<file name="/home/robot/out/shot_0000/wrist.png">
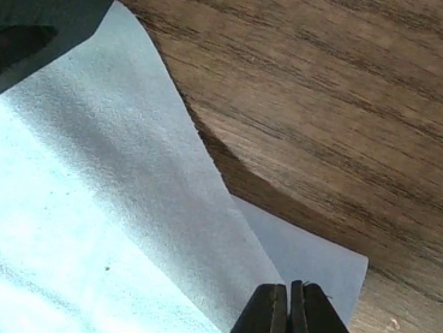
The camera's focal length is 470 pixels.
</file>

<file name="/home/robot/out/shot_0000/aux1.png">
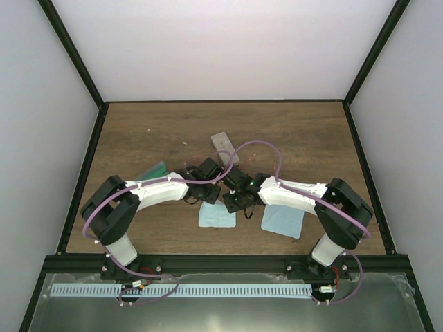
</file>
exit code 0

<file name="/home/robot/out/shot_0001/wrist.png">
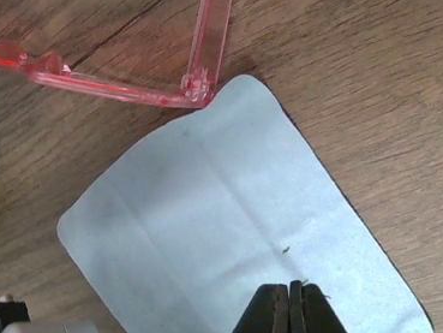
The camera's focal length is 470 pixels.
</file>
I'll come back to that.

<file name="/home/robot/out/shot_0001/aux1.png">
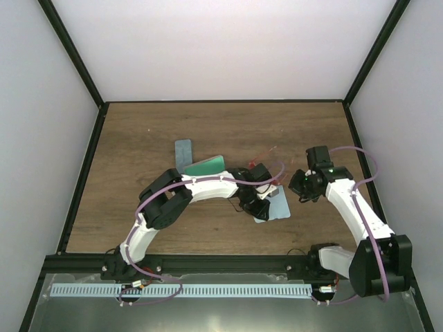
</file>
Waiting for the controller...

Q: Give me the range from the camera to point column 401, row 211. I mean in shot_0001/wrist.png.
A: approximately 16.6 cm
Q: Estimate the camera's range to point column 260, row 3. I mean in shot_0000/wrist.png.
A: approximately 11.4 cm
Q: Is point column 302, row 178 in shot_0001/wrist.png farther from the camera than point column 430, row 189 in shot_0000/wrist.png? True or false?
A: true
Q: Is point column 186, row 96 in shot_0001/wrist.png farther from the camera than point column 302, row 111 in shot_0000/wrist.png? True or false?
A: true
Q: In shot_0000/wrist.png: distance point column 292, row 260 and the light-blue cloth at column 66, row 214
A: approximately 6.5 cm
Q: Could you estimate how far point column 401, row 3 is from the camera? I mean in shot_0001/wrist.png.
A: approximately 14.6 cm
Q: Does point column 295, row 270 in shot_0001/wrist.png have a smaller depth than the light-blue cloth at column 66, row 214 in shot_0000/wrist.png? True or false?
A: false
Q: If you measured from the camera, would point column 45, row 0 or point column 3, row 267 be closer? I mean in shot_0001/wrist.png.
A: point column 45, row 0
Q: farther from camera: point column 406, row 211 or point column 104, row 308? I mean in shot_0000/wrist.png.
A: point column 104, row 308
